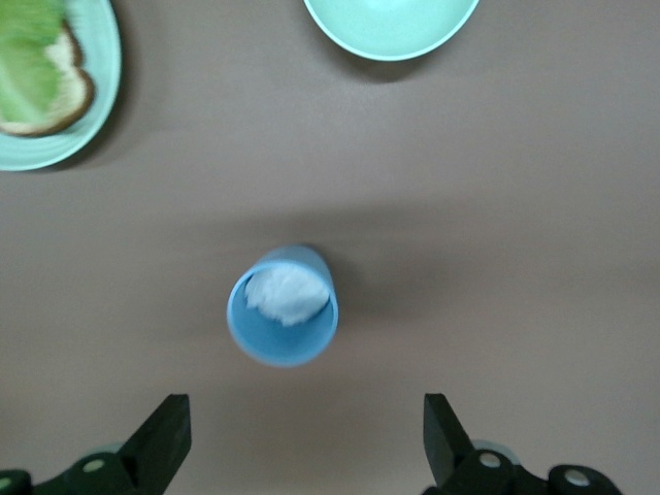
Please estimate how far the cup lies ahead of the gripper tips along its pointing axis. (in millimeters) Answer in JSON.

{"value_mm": 156}

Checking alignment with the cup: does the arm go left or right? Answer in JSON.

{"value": "left"}

